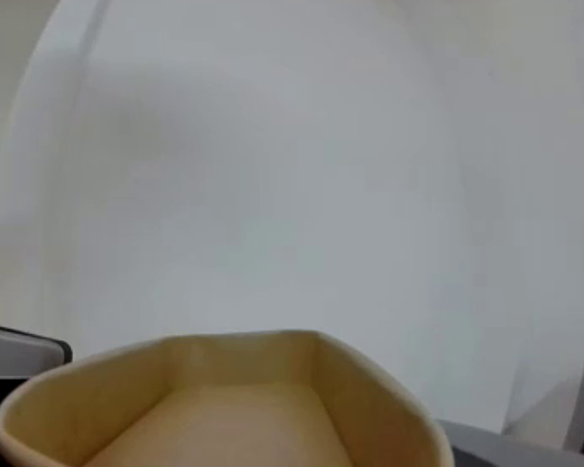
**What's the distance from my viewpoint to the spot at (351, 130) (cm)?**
55.4 centimeters

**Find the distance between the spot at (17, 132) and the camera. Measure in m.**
0.266 meters

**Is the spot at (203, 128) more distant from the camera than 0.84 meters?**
No

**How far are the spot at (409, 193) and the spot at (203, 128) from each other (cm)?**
45.0 centimeters

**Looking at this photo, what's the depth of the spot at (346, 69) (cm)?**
60.4 centimeters

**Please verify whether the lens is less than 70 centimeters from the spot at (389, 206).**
Yes

